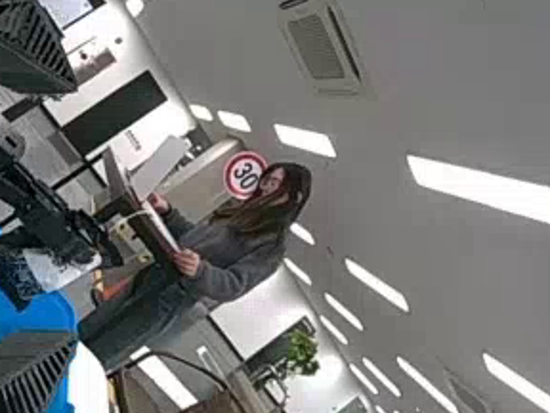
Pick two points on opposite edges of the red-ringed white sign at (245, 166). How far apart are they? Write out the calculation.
Actual span ≈ 47.2 cm
Endpoints: (232, 194), (253, 151)
Span in the image = sqrt((253 - 232)^2 + (194 - 151)^2) = 48 px
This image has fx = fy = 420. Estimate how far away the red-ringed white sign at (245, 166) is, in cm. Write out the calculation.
Depth = focal length * actual span / span in the image = 420 * 47.2 / 48 = 413.0 cm
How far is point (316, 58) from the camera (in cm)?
349.2
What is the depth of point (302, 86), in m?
4.040
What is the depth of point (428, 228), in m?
3.584
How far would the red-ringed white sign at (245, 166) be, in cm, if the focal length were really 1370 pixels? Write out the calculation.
Depth = focal length * actual span / span in the image = 1370 * 47.2 / 48 = 1347.2 cm
